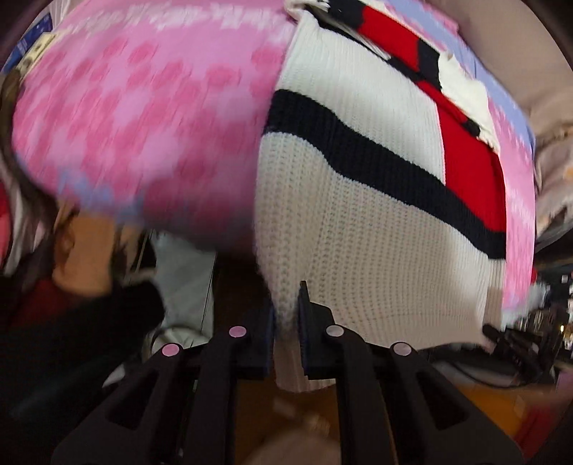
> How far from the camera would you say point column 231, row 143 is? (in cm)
15.5 cm
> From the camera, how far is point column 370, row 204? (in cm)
15.7 cm
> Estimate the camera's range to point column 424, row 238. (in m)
0.173 m
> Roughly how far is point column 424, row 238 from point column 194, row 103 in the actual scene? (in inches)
9.2 in
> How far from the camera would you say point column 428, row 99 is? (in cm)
20.6 cm
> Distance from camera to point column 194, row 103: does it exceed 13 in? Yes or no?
no
